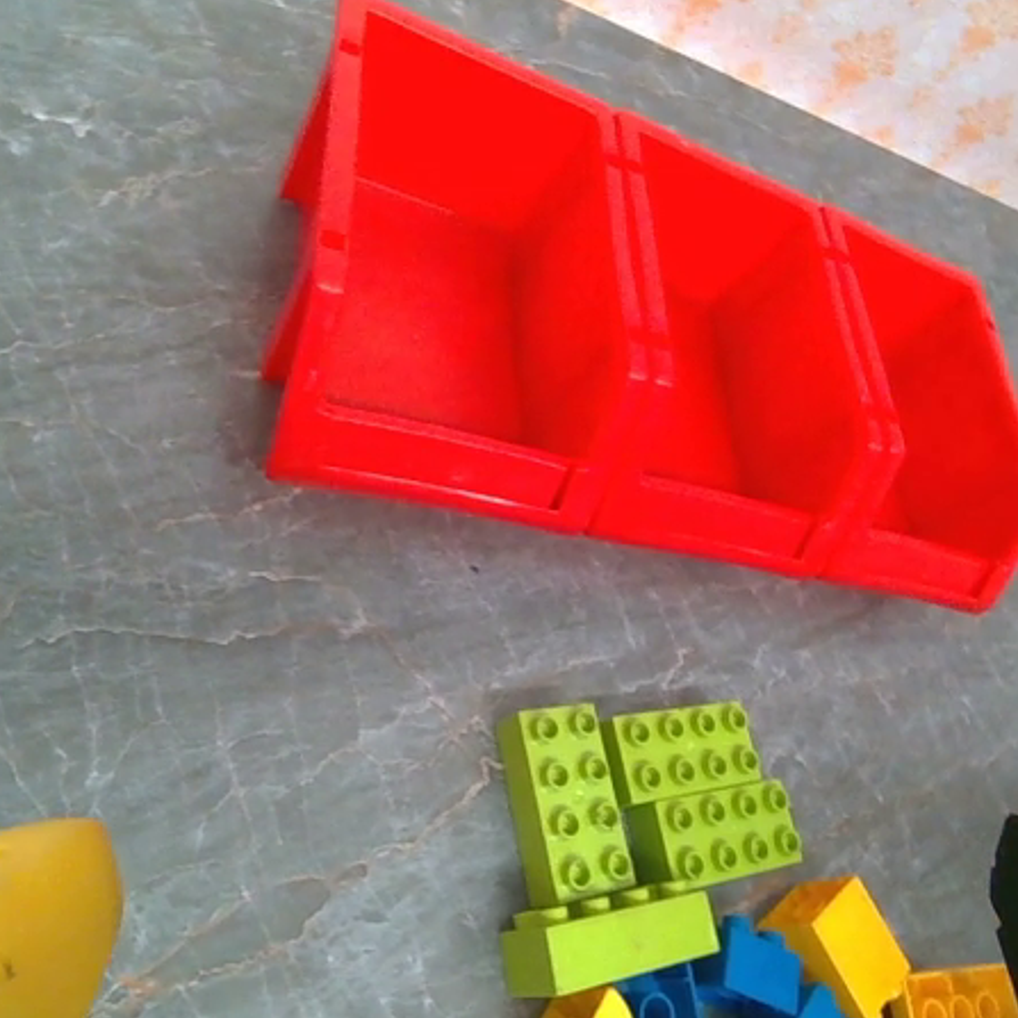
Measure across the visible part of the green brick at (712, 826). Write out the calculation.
Physical span ≈ 3.1 cm
Edge pixels: (706, 793), (724, 882)
Apparent span = √((724 − 706)² + (882 − 793)²) = 91 px
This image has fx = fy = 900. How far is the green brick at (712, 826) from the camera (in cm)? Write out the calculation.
Distance = focal length × physical span / apparent span = 900 × 3.1 / 91 = 30.7 cm
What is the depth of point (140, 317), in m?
0.32
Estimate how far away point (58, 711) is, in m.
0.25
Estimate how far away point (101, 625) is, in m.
0.27
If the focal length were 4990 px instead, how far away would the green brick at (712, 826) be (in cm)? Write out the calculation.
Distance = focal length × physical span / apparent span = 4990 × 3.1 / 91 = 170.0 cm
